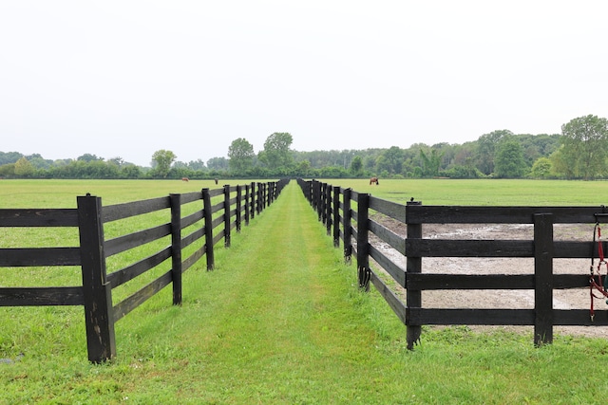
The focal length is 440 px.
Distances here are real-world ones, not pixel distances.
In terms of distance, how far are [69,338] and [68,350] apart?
313 millimetres

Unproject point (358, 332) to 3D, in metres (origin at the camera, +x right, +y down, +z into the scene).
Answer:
(0.63, 1.51, 5.10)

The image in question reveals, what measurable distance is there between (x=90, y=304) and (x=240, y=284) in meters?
3.35

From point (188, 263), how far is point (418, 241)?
4.10 m

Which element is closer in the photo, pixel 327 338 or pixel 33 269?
pixel 327 338

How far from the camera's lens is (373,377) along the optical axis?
388 cm

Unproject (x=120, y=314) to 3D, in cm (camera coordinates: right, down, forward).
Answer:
(-191, 116, 457)

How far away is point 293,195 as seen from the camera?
3884 centimetres

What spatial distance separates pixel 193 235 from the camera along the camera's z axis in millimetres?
7594

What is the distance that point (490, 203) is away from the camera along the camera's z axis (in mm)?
24750

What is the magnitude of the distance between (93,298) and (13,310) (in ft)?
8.44

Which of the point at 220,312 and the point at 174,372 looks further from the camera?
the point at 220,312

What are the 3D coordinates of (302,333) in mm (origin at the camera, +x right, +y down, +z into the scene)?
(-16, 1506, 5051)

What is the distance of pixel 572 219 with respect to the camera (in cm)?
441

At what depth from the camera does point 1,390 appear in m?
3.64

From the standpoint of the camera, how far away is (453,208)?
448 centimetres

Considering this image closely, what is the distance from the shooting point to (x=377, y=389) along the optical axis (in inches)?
144

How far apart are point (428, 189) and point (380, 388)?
44.6 metres

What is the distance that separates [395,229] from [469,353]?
33.3 ft

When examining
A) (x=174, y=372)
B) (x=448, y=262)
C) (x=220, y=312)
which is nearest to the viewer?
(x=174, y=372)

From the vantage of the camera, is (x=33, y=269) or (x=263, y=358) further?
(x=33, y=269)

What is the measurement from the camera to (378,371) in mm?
4012

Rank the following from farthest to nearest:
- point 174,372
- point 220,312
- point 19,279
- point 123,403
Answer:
1. point 19,279
2. point 220,312
3. point 174,372
4. point 123,403
